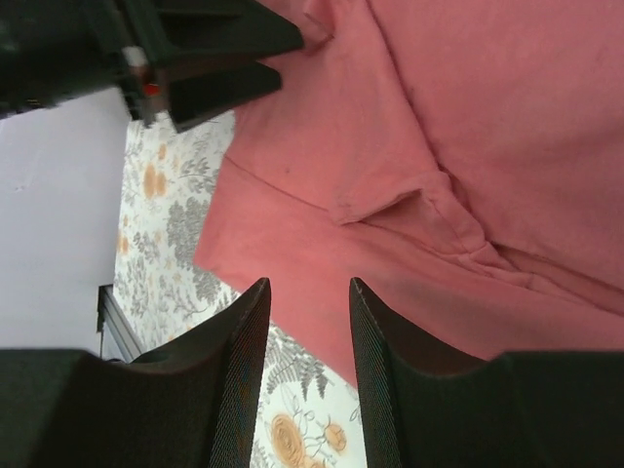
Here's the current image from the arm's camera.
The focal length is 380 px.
[request] Find the depth of the point at (78, 54).
[reply] 187 millimetres
[request] Could you work out the distance between the point at (363, 62) and the point at (78, 54)?
[reply] 144 millimetres
[request] Roughly how far is the point at (466, 205) from the point at (428, 80) in the actual scene?
[reply] 65 millimetres
[request] How far is the point at (266, 303) away from the point at (31, 32)?
[reply] 170 millimetres
[request] For this image, determine the depth of the point at (31, 32).
[reply] 176 millimetres
[request] Which lies at the greater depth: the point at (266, 303) or the point at (363, 62)?
[reply] the point at (363, 62)
[request] Depth to the point at (466, 205), please.
[reply] 171 millimetres
[request] i need the depth for the point at (24, 442)
[reply] 30 millimetres
